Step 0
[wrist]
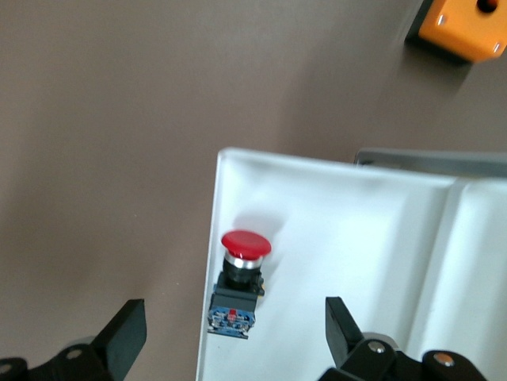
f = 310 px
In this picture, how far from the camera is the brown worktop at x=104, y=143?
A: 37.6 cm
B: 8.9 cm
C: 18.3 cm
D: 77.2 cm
A

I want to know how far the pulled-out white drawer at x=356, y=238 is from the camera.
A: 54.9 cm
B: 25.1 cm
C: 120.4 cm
B

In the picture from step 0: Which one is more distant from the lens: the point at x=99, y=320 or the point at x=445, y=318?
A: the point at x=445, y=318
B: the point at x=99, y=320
B

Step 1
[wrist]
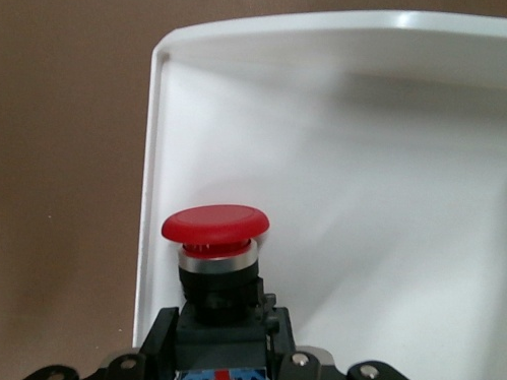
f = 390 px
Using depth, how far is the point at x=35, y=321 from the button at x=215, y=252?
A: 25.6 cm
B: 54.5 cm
A

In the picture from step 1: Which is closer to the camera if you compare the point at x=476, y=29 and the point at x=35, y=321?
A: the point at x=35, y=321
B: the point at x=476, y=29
B

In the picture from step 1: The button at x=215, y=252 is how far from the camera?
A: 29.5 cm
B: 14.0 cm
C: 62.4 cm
B

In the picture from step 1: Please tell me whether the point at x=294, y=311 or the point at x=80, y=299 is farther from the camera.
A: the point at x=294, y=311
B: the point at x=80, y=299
B

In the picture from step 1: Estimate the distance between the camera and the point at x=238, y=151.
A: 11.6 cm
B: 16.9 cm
B

